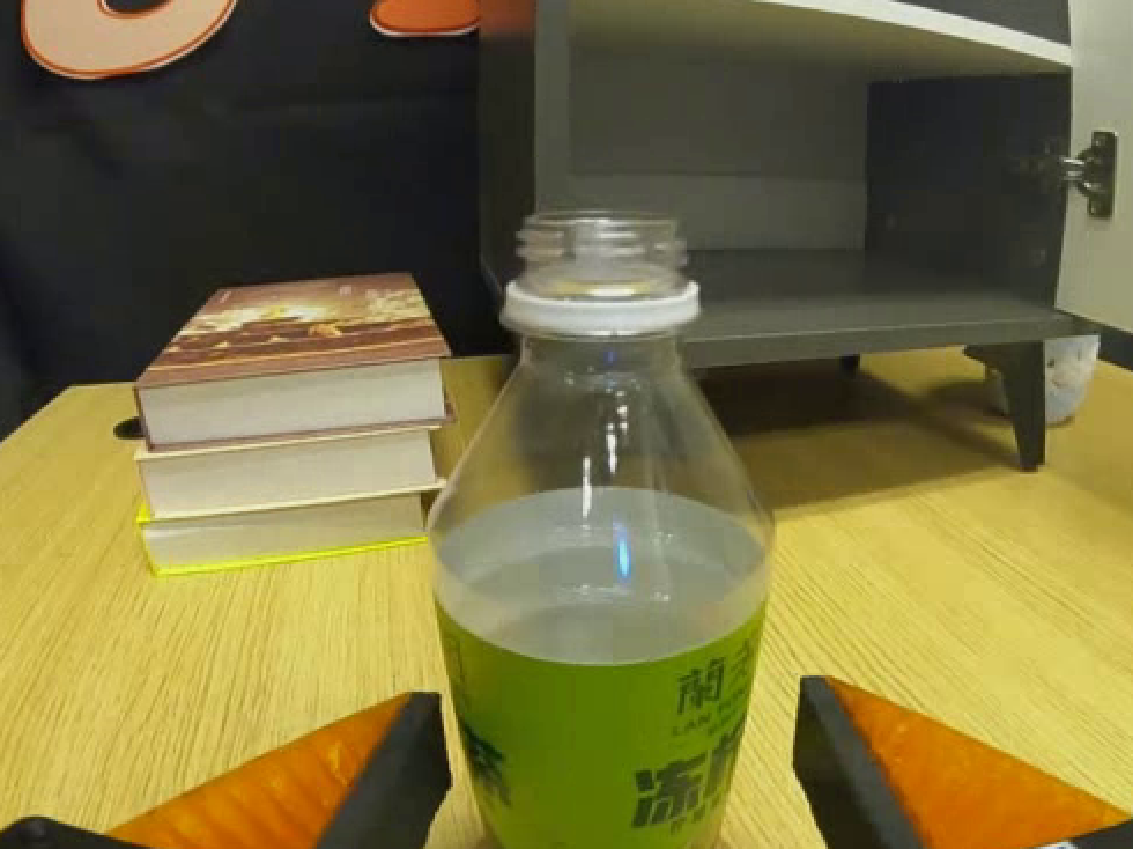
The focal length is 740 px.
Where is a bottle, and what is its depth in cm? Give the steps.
Pixel: (597, 519)
Edge pixels: (435, 580), (766, 580)
Apparent span = 766 - 435 = 331 px
True span ~ 5.3 cm
Distance from the camera = focal length * true span / apparent span = 740 * 5.3 / 331 = 11.8 cm
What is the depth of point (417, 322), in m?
0.408
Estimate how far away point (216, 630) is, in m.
0.294
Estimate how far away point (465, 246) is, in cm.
72.9
